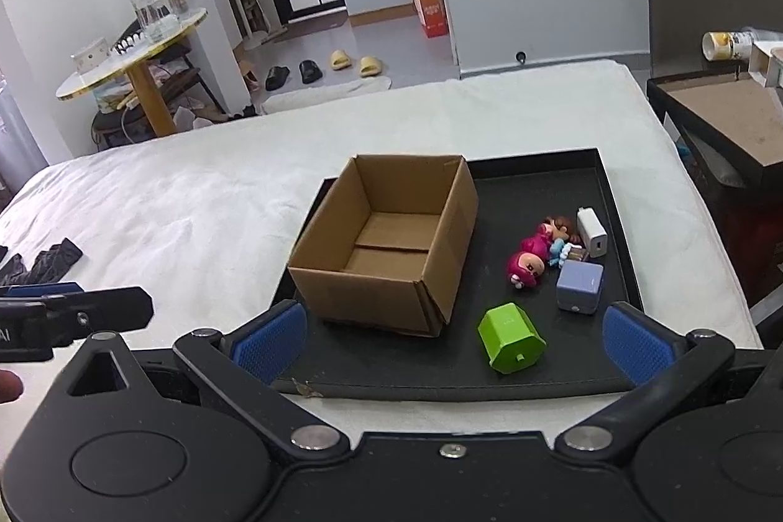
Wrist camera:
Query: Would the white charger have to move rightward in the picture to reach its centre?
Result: No.
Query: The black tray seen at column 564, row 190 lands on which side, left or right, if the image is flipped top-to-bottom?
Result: Right.
